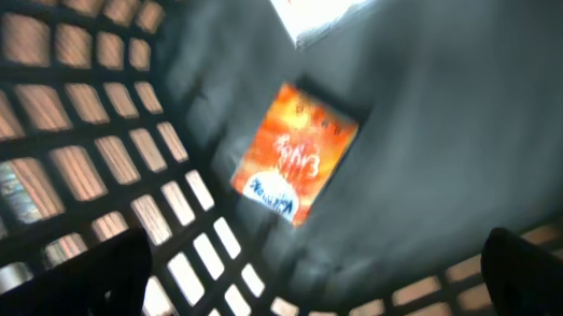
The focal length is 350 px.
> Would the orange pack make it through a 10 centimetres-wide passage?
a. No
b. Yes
b
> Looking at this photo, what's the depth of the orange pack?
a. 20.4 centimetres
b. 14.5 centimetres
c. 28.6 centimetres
a
